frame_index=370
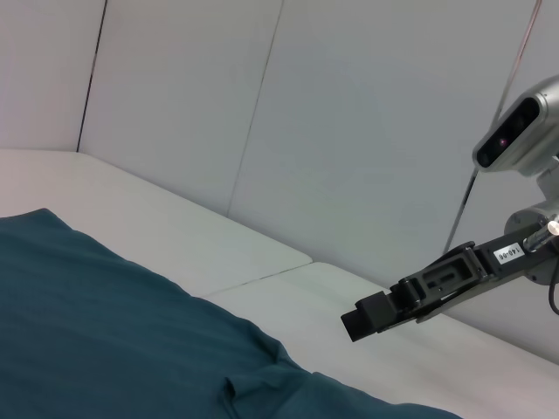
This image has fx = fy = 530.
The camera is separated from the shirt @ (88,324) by 480 mm.
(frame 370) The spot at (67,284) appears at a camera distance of 541 mm.
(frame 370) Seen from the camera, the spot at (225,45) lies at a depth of 958 mm.
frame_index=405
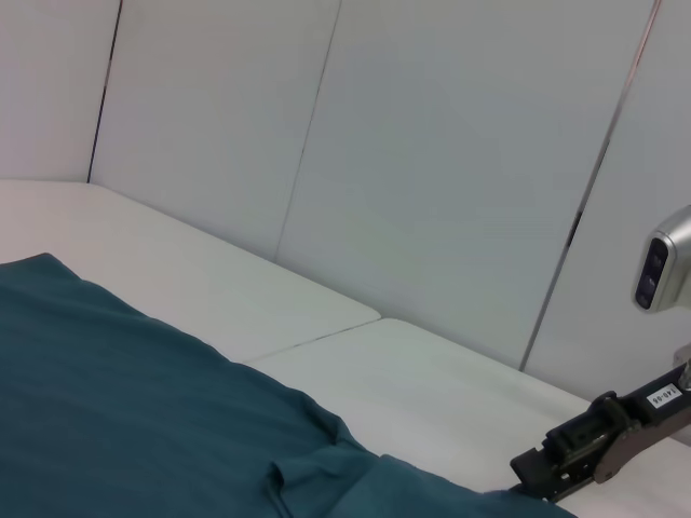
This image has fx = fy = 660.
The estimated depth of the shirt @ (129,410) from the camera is 469 mm.
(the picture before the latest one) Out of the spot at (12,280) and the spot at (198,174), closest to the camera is the spot at (12,280).
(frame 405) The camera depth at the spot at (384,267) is 901 mm.
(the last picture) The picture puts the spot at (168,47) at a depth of 1034 mm.
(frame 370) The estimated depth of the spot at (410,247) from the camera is 832 mm.
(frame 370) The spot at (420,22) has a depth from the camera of 794 mm.
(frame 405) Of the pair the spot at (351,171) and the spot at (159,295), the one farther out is the spot at (351,171).
